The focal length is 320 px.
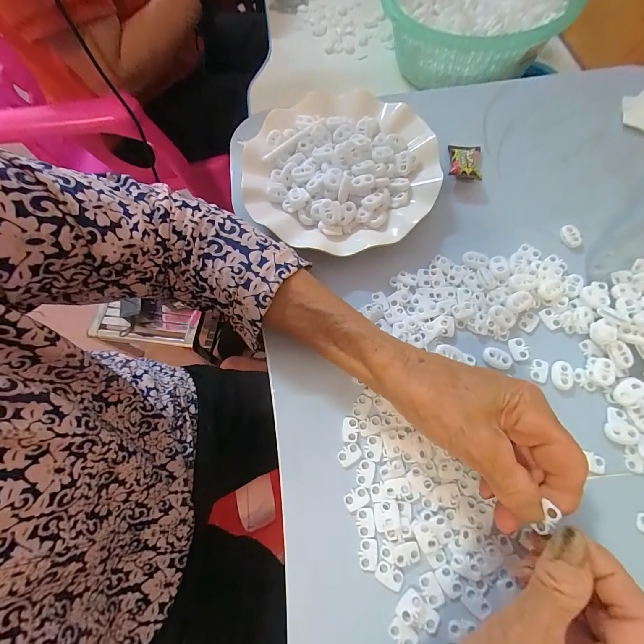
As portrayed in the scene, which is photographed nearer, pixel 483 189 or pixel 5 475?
pixel 5 475

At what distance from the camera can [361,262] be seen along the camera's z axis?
0.283 meters

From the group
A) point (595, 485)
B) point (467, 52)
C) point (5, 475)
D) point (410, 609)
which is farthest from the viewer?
point (467, 52)

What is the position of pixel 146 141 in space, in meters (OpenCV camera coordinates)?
(-0.328, -0.337, 0.604)

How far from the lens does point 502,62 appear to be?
0.388 m

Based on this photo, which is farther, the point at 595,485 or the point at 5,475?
the point at 595,485

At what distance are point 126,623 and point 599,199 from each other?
1.899 ft

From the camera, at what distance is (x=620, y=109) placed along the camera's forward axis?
0.339m

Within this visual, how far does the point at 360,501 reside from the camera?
0.761 ft

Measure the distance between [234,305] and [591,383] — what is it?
28.3 centimetres

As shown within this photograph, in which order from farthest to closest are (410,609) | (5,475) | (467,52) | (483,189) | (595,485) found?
1. (467,52)
2. (483,189)
3. (595,485)
4. (410,609)
5. (5,475)

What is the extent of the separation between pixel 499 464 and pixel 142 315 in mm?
895

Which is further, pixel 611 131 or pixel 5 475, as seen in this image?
pixel 611 131

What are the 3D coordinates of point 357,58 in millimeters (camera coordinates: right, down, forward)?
(58, -423, 519)

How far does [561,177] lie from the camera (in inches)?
12.65

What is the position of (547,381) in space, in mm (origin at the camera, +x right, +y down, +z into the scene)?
(177, 47, 254)

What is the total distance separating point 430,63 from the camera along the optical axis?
41.7 centimetres

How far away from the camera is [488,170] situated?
32.7 centimetres

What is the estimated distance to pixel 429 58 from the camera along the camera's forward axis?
1.348 feet

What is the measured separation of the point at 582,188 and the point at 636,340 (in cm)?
16.4

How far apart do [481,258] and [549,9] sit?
1.158ft

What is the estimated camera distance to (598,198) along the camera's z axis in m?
0.314

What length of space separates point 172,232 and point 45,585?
24.7 centimetres
